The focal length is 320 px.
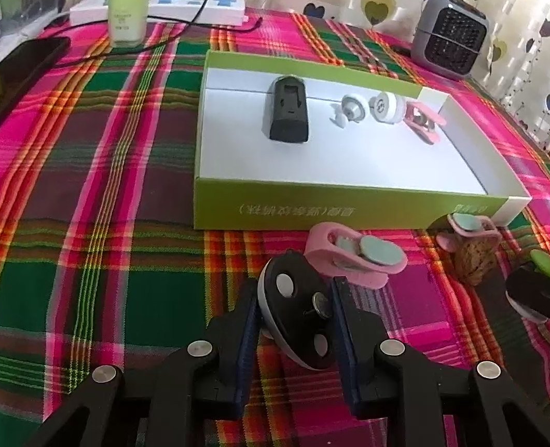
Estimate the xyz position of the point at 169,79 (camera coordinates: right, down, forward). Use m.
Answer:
(-0.093, -0.123, 0.246)

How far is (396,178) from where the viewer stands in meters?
0.221

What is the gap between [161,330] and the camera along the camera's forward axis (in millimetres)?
127

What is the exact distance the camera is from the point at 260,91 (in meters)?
0.248

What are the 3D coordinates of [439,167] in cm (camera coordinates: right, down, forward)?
(14.0, -4.6, 24.3)

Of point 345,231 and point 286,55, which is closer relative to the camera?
point 345,231

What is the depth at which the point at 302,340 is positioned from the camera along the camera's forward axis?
0.345ft

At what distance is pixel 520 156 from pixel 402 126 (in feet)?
0.657

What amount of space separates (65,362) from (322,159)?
7.65 inches

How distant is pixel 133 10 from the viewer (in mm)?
253

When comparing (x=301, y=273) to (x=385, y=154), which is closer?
(x=301, y=273)

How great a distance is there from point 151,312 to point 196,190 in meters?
0.058

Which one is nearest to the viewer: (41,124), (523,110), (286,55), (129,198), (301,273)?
(301,273)

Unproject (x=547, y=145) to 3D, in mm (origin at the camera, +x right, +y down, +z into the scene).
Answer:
(894, -245, 743)

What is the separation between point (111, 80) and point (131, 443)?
0.272 m

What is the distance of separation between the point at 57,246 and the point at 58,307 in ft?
0.112

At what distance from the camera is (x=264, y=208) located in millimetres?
151

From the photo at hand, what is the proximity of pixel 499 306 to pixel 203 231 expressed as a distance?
0.616 ft

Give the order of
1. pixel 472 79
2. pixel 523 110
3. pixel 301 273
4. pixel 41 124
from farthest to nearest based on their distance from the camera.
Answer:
pixel 523 110
pixel 472 79
pixel 41 124
pixel 301 273

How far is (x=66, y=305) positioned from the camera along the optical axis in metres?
0.121

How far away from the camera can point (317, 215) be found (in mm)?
161

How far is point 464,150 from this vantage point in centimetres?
26.1

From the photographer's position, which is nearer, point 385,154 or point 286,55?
point 385,154
